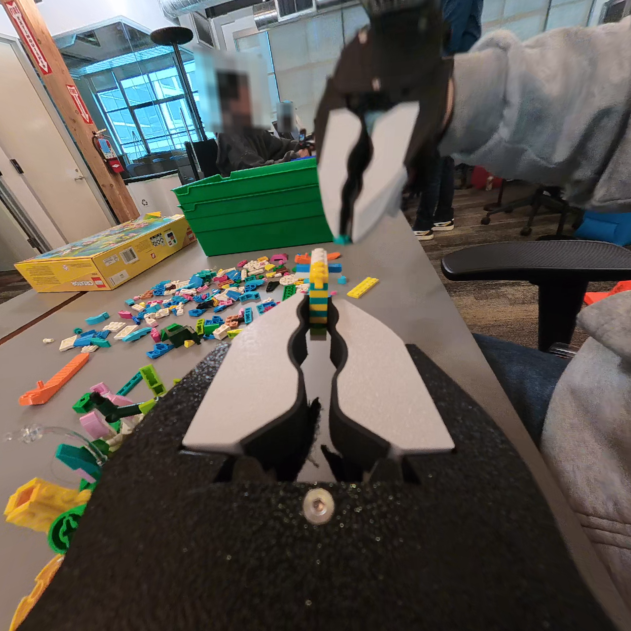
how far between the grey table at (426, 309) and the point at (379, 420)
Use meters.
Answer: 0.241 meters or so.
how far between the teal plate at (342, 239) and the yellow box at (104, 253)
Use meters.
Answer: 0.463 meters or so.
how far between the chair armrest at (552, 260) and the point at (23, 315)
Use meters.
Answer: 0.787 meters or so.
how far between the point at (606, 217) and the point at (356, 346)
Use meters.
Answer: 2.414 meters or so.
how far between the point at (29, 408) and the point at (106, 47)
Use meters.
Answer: 6.246 meters or so.
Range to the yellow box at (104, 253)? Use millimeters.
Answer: I'd estimate 461 millimeters.
